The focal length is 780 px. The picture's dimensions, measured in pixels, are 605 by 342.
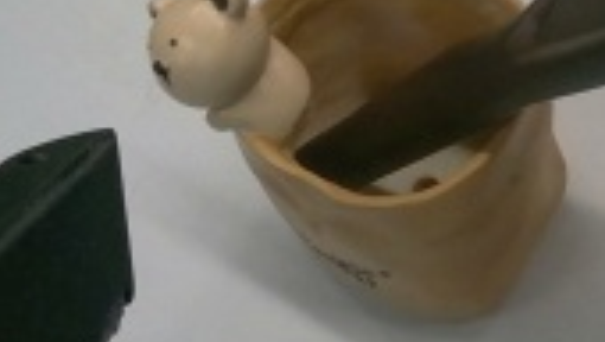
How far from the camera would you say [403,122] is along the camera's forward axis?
16.2 cm

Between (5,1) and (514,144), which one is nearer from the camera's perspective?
(514,144)

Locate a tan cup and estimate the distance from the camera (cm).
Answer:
(435,219), 15.8 cm

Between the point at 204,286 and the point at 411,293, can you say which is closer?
the point at 411,293

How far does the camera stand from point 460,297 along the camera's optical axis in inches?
7.70

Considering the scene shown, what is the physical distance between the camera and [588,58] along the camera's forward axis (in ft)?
0.348

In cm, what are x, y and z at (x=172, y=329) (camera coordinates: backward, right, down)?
(-24.9, -3.9, 4.8)

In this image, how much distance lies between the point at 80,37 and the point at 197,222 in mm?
112

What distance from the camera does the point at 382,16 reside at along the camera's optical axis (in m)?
0.207

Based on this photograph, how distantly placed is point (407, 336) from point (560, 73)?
0.122 metres

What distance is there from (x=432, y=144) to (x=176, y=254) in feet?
0.410

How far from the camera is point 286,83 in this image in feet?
0.567

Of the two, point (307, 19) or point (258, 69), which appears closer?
point (258, 69)

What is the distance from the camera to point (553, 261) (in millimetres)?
214

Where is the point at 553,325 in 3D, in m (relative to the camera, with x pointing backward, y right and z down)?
(-0.206, 0.068, 0.042)

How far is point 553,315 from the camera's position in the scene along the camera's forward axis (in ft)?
0.679

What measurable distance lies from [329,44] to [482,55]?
8.0 centimetres

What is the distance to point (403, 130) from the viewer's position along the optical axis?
16.3 centimetres
